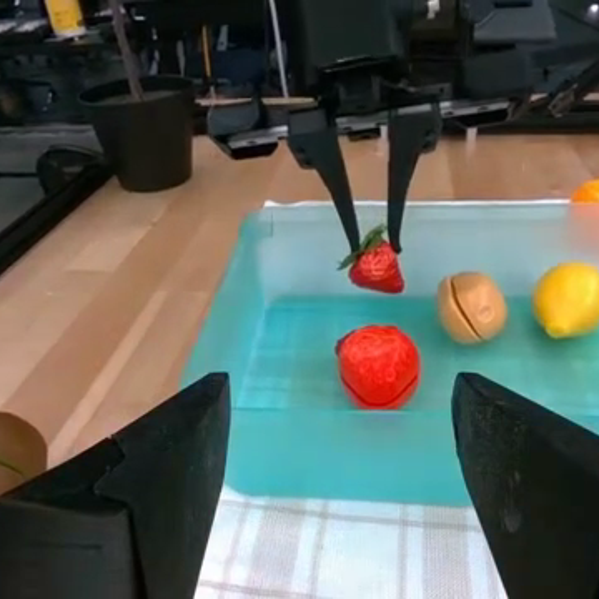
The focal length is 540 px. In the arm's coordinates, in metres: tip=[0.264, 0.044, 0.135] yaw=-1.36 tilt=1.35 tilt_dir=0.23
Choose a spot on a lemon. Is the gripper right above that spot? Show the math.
Lemon: at (571, 300)
Going straight down, the gripper lands: below the image
Gap right in the image ≈ 0.144 m
Gap up in the image ≈ 0.185 m
Image right, in the arm's axes = (cos(yaw), sin(yaw)) = (cos(-1.36), sin(-1.36)) = (0.209, -0.978)
Image up, in the arm's axes = (-sin(yaw), cos(yaw)) = (0.978, 0.209)
Move = gap right × image right + gap up × image up = 0.144 × (0.209, -0.978) + 0.185 × (0.978, 0.209) = (0.211, -0.102) m
New position = tip + move = (0.264, 0.044) + (0.211, -0.102) = (0.475, -0.058) m
Distance to move = √(0.211² + (-0.102)²) = 0.234 m
Lined up (within 0.02 m)? 0.234 ≥ 0.02, so no
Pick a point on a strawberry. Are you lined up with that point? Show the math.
Strawberry: at (378, 365)
Going straight down, the gripper lands: below the image
Gap right in the image ≈ 0.025 m
Gap up in the image ≈ 0.132 m
Image right, in the arm's axes = (cos(yaw), sin(yaw)) = (cos(-1.36), sin(-1.36)) = (0.209, -0.978)
Image up, in the arm's axes = (-sin(yaw), cos(yaw)) = (0.978, 0.209)
Move = gap right × image right + gap up × image up = 0.025 × (0.209, -0.978) + 0.132 × (0.978, 0.209) = (0.134, 0.003) m
New position = tip + move = (0.264, 0.044) + (0.134, 0.003) = (0.398, 0.047) m
Distance to move = √(0.134² + 0.003²) = 0.134 m
Lined up (within 0.02 m)? 0.134 ≥ 0.02, so no
